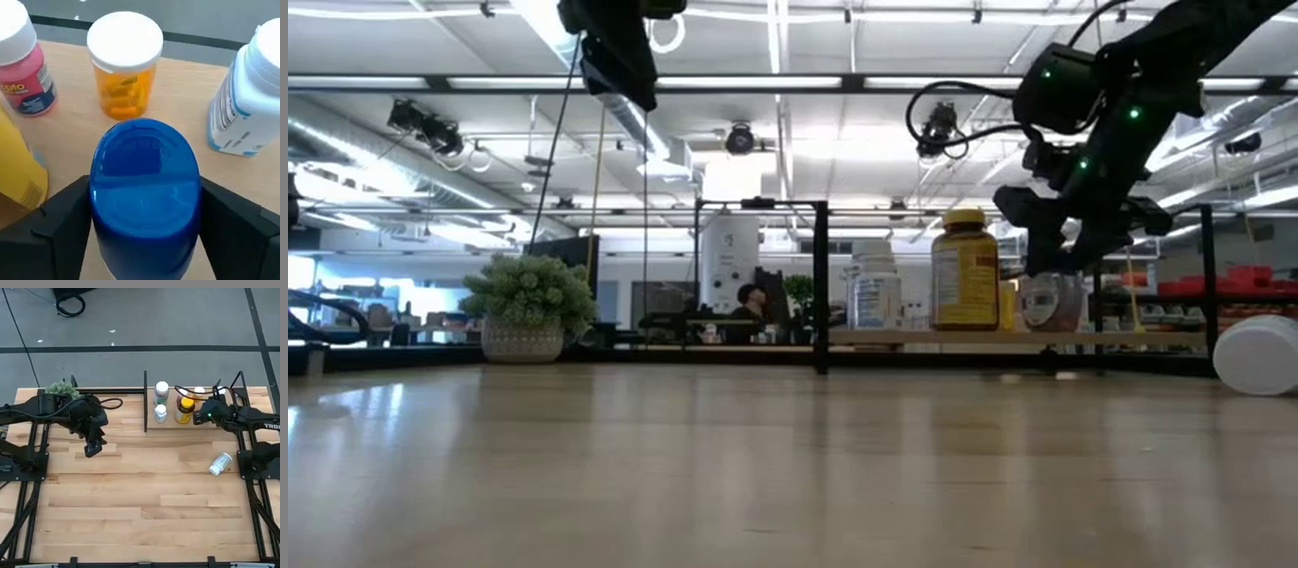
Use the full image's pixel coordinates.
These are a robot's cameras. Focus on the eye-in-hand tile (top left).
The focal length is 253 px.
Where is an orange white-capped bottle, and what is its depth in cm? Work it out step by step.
Location: (124, 65)
Endpoints: (95, 71), (158, 58)
Size in pixels = sqrt((158 - 95)^2 + (71 - 58)^2) = 64 px
Actual size: about 3.8 cm
Distance from the camera = focal length * actual size / size in pixels = 253 * 3.8 / 64 = 15.0 cm
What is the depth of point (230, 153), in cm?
18.7
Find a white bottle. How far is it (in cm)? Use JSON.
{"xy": [270, 86], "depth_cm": 12.7}
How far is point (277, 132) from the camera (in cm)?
15.1
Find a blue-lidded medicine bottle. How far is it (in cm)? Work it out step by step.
Location: (144, 175)
Endpoints: (89, 199), (201, 199)
Size in pixels = 201 - 89 = 112 px
Actual size: about 3.8 cm
Distance from the camera = focal length * actual size / size in pixels = 253 * 3.8 / 112 = 8.6 cm
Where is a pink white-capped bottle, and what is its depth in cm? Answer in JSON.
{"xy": [14, 54], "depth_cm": 14.6}
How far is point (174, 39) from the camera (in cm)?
144.5
